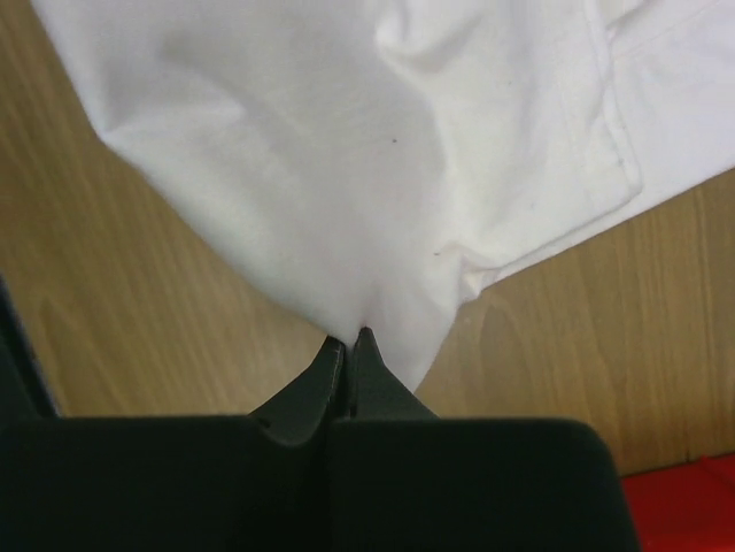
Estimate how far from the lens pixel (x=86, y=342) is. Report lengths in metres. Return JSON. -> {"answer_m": 0.250}
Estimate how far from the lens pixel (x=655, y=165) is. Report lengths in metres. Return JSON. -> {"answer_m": 0.236}
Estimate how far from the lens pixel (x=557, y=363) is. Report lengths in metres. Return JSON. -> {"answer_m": 0.267}
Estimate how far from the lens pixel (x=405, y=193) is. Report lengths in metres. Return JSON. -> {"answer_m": 0.228}
